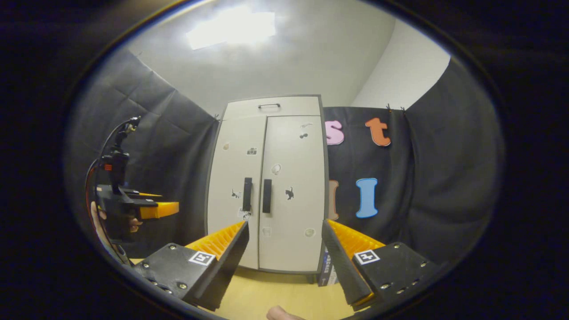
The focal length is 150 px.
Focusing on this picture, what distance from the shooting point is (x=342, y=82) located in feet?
5.989

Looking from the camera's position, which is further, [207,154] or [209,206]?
[207,154]

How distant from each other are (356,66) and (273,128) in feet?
6.493

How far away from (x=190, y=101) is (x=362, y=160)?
1403mm

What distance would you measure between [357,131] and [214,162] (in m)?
1.019

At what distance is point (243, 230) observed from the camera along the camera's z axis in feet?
0.416

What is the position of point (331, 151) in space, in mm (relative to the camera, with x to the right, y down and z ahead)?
(340, -98, 988)

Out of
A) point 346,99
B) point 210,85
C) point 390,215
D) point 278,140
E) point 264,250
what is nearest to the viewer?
point 264,250

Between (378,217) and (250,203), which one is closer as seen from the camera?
(250,203)

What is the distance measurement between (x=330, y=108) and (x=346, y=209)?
921 mm

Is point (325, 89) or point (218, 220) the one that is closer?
point (218, 220)

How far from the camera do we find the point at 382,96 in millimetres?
1312

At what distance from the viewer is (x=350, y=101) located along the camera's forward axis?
7.356 feet

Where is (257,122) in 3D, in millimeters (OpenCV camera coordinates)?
(-127, -211, 620)

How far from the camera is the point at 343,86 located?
6.189ft

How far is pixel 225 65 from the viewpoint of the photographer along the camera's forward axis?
1.464 meters

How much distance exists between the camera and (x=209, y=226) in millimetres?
497

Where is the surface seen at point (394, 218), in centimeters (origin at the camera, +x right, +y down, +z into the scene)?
(80.9, 46.0, 74.7)

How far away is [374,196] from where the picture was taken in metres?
0.837

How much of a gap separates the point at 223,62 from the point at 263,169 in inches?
80.52

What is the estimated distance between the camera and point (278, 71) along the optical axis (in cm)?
167.4

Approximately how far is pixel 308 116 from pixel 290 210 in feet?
1.557

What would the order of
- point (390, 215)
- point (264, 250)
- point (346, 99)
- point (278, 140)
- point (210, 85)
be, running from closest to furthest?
point (264, 250), point (278, 140), point (390, 215), point (210, 85), point (346, 99)
